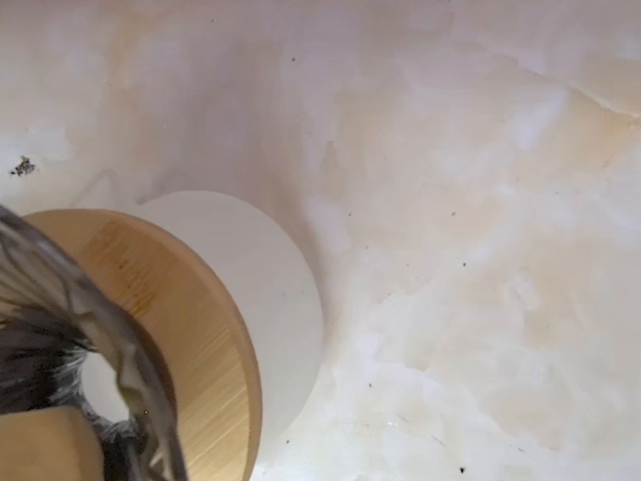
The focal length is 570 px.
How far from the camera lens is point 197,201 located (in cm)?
24.3

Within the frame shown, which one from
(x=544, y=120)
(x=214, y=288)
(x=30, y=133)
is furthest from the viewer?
(x=30, y=133)

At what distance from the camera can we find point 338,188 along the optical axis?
23.3 centimetres

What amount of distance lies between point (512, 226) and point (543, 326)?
1.48 inches

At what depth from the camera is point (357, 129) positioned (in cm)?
23.2

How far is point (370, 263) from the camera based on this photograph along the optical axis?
0.232 metres

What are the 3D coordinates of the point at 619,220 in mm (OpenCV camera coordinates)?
(110, -7, 218)

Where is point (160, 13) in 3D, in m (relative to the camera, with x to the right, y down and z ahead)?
(-0.068, -0.089, 0.243)

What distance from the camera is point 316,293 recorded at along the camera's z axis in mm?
236

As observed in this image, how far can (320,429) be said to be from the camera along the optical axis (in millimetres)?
238

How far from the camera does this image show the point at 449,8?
0.225 meters

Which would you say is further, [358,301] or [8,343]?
[358,301]

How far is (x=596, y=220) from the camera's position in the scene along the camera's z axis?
0.717 feet

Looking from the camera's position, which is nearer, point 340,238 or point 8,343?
point 8,343

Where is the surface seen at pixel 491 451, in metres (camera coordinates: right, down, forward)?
(0.067, 0.079, 0.227)

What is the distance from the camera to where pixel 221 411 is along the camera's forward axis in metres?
0.142

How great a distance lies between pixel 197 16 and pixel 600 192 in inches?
6.76

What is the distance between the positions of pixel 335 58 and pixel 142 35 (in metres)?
0.084

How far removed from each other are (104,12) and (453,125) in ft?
0.506

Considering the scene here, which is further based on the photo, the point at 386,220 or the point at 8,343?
the point at 386,220

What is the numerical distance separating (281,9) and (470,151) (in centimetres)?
9.2

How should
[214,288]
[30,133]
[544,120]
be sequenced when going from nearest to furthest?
1. [214,288]
2. [544,120]
3. [30,133]

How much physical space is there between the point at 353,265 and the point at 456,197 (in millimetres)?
47
